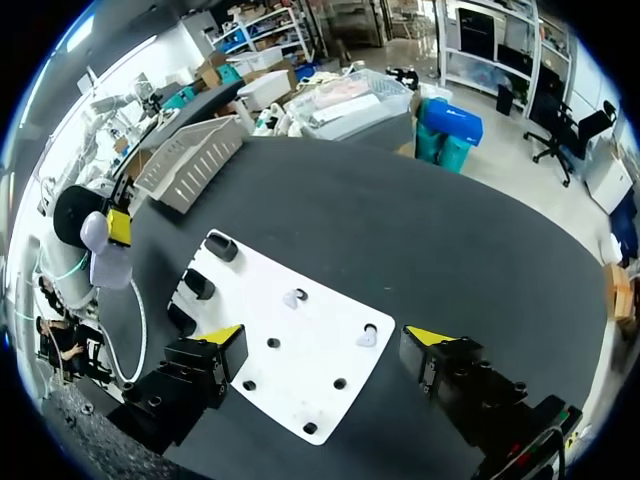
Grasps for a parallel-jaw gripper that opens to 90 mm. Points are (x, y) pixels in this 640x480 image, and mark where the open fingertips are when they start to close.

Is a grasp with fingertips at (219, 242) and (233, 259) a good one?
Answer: No

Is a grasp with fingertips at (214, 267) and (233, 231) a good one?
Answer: Yes

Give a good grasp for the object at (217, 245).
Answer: [[217, 266], [235, 235]]

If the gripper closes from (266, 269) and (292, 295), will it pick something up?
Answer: No

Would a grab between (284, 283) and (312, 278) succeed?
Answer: No

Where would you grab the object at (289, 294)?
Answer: [[283, 305], [313, 303]]

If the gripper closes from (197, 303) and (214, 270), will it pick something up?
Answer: Yes

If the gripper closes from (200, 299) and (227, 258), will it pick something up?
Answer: No

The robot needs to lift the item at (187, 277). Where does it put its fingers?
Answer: [[196, 301], [212, 271]]

